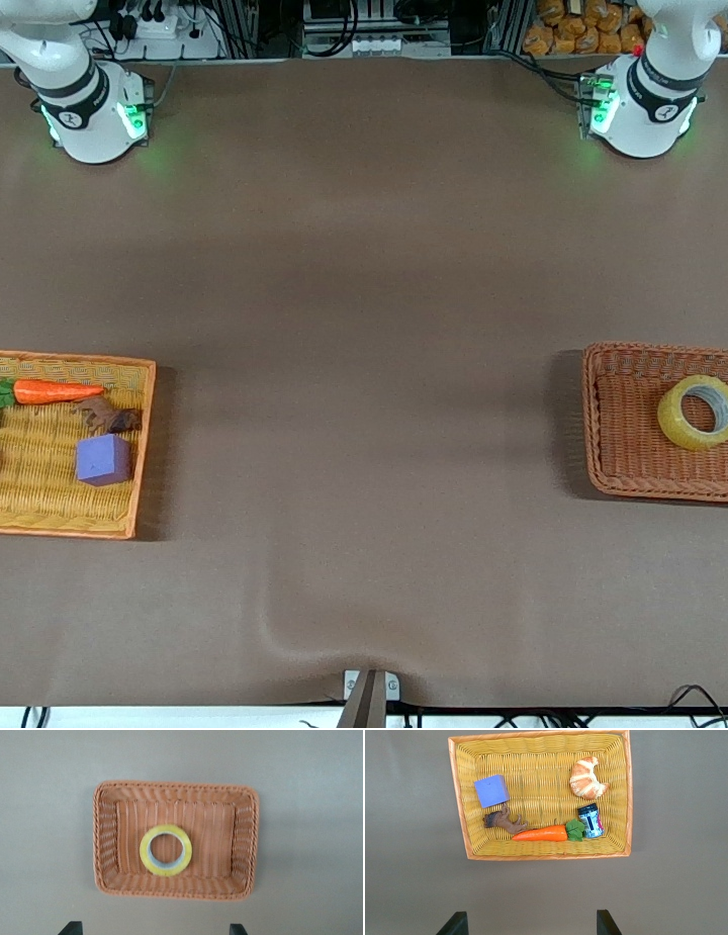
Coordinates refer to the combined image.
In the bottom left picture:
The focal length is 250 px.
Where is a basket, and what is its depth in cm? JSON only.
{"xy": [174, 786], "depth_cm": 51.6}
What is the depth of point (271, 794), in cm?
56.9
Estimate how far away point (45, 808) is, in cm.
58.6
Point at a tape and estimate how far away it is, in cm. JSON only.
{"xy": [147, 854], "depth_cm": 54.7}
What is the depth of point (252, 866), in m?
0.531
